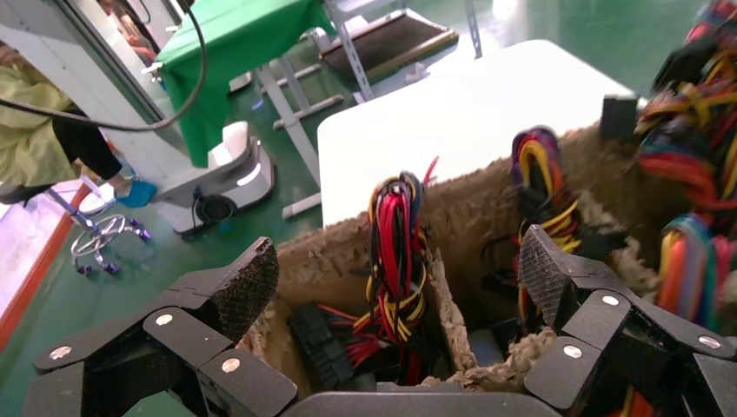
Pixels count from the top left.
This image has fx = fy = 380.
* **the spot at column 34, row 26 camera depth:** 131.3 centimeters.
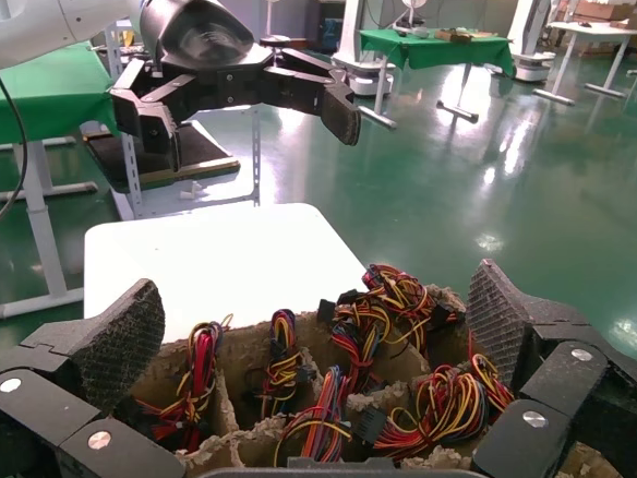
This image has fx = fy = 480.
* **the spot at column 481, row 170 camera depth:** 331.7 centimeters.
